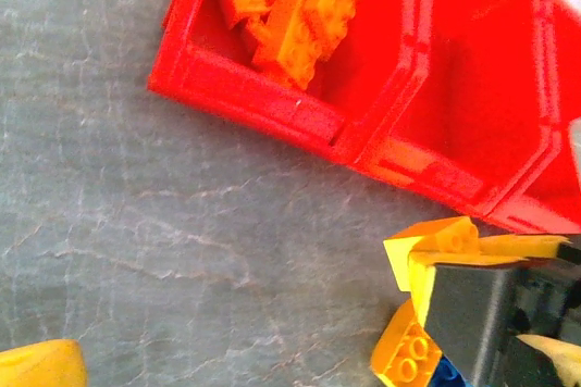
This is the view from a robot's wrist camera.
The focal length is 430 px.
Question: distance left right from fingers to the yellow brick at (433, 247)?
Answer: right: 7.8cm

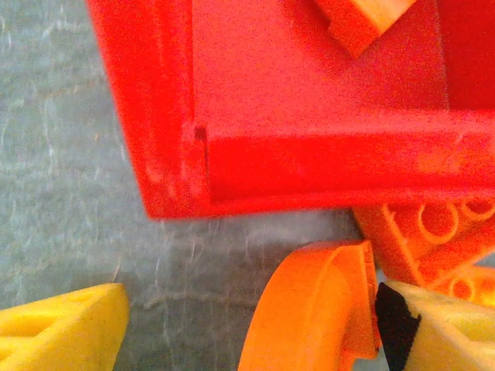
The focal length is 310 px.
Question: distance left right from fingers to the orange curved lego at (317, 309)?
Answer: right: 1.7cm

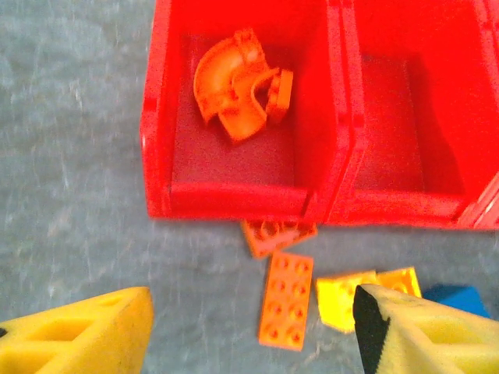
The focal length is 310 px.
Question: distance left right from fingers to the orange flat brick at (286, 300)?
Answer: right: 2.7cm

